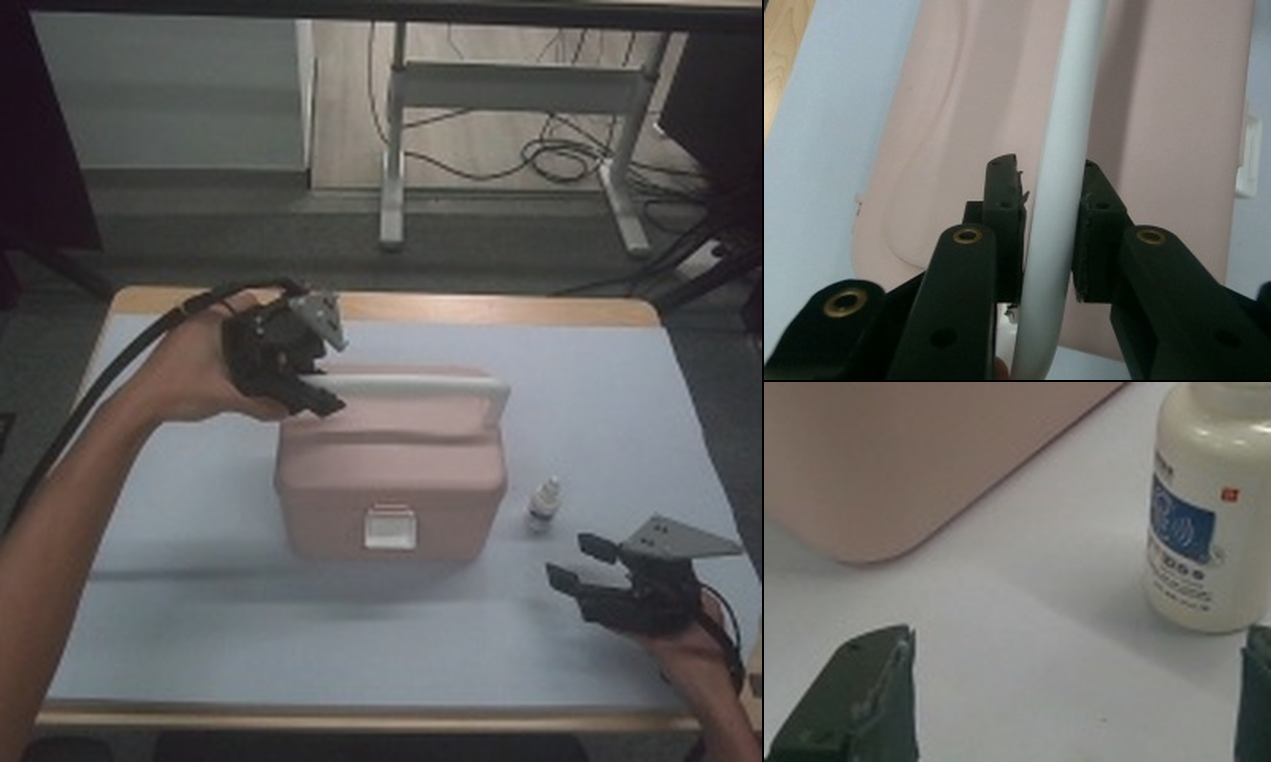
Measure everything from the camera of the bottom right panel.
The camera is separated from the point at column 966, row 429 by 176 mm.
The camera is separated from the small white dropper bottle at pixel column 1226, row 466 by 124 mm.
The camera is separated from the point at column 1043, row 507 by 195 mm.
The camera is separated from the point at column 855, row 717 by 73 mm.
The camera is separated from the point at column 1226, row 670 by 150 mm.
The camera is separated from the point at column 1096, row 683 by 151 mm.
